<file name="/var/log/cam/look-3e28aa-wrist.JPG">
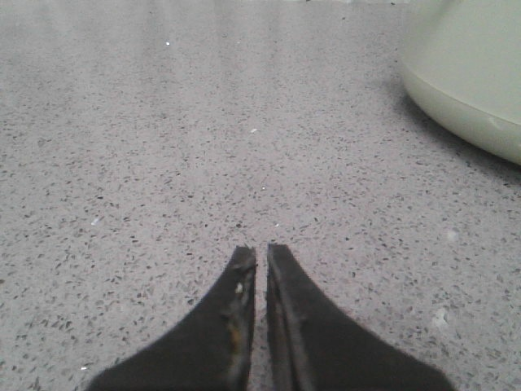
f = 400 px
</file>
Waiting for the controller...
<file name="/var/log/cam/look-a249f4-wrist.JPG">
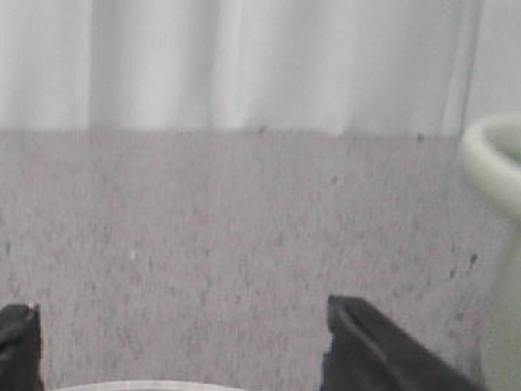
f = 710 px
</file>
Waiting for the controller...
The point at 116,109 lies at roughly 22.6 in from the camera.
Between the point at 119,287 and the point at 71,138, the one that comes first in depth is the point at 119,287.
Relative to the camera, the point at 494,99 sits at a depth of 24.0 in.
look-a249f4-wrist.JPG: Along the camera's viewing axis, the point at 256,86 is 22.9 in out.
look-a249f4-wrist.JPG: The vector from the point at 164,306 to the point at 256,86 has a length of 11.1 in.
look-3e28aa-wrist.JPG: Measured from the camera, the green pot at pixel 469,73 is 8.7 in away.
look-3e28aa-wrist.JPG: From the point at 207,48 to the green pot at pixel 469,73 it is 10.8 in.
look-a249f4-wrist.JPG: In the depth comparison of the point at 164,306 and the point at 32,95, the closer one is the point at 164,306.
